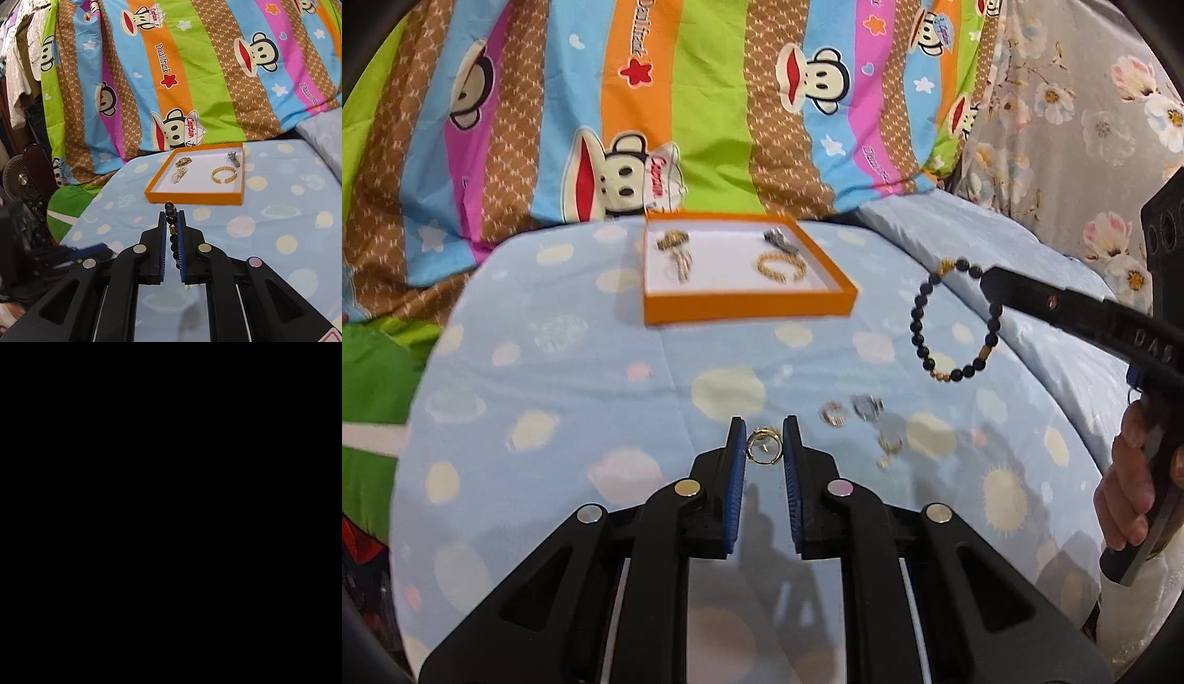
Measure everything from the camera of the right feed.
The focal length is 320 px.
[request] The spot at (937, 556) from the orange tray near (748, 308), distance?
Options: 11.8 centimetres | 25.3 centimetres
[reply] 25.3 centimetres
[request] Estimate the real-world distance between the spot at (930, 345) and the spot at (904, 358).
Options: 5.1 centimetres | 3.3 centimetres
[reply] 5.1 centimetres
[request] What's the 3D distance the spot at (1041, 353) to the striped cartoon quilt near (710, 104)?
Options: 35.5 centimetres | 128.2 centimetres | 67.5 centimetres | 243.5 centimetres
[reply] 67.5 centimetres
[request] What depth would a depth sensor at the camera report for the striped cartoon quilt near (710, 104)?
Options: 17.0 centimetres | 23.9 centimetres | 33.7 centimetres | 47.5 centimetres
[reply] 47.5 centimetres
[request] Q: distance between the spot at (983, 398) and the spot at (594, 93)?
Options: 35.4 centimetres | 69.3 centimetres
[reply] 69.3 centimetres
